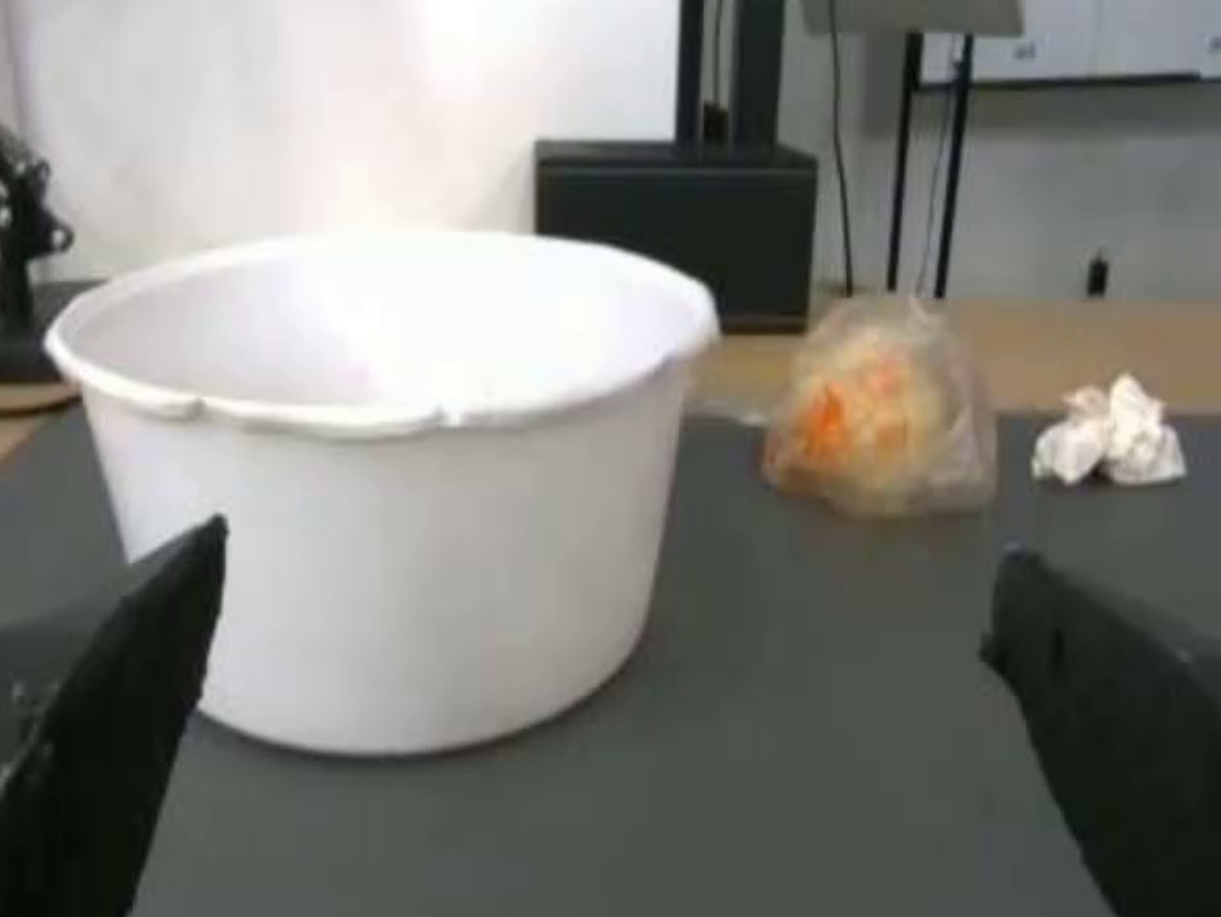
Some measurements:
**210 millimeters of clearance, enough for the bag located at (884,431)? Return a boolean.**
true

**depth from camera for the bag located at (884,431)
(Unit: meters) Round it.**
0.44 meters

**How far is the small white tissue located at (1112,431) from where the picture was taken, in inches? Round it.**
19 inches

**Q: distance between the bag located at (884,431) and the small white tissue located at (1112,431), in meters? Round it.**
0.13 meters

